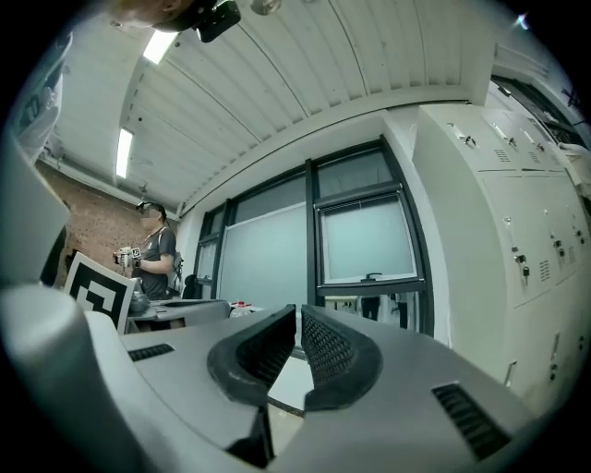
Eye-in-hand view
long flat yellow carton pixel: No long flat yellow carton visible.
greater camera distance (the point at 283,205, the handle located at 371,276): The point at 283,205.
